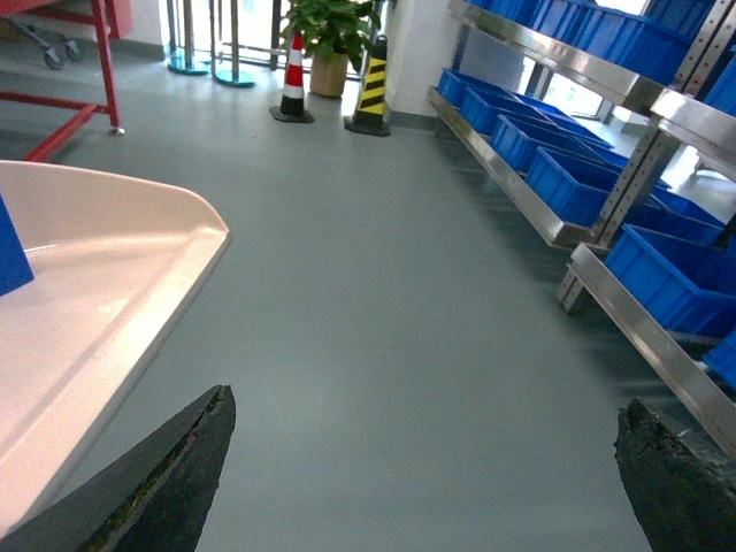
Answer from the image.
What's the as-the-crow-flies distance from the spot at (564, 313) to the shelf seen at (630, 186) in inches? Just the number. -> 24.0
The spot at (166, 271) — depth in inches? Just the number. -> 10.1
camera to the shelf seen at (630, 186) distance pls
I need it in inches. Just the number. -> 67.3
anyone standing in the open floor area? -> No, nobody there.
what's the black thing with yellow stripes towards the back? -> It's a traffic cone.
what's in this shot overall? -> A grey-floored indoor work area with a beige bin on the left, a metal rack of blue bins on the right, cones and a plant at the back, and two dark gripper fingers in the foreground.
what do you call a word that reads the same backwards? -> A palindrome.
